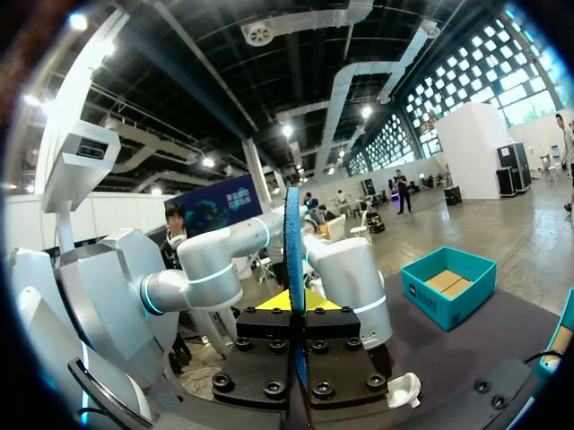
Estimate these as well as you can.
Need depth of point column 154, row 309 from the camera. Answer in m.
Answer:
0.368
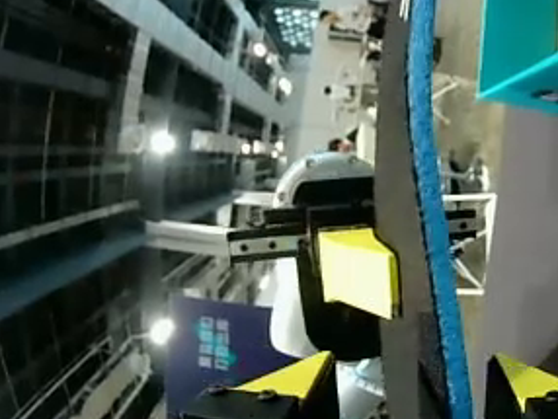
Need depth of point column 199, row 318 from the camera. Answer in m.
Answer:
1.859
